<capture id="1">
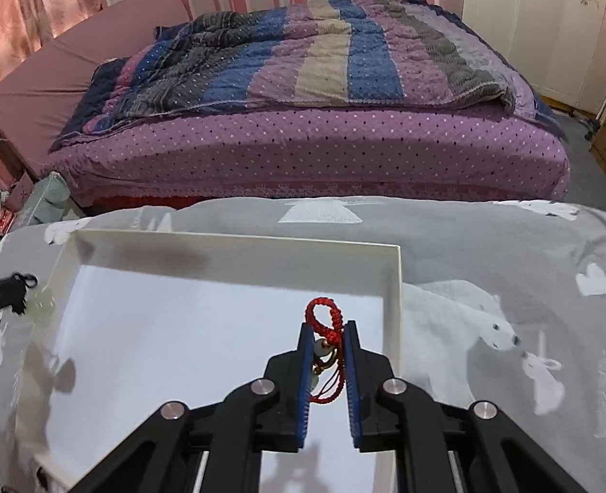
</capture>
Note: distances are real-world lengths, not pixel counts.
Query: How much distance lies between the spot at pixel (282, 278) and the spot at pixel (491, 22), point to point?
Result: 2252 millimeters or so.
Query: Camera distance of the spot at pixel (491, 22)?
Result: It's roughly 1264 millimeters from the lens.
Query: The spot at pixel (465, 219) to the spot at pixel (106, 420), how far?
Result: roughly 367 millimeters
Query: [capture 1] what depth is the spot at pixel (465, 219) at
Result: I'd estimate 242 millimeters.
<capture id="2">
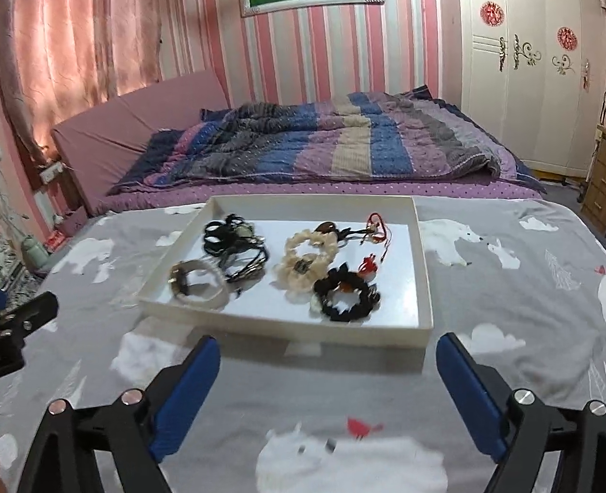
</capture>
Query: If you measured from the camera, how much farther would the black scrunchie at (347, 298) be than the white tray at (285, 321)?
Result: 54 millimeters farther.
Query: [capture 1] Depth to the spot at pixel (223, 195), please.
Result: About 1008 millimeters from the camera.
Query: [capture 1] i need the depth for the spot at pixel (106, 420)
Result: 178 millimeters or so.
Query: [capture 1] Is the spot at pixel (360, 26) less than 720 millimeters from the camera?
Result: No.
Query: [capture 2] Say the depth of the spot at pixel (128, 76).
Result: Its depth is about 1583 millimeters.
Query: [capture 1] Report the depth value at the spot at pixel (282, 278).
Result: It's about 226 millimeters away.
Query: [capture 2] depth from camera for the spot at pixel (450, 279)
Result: The depth is 322 millimeters.
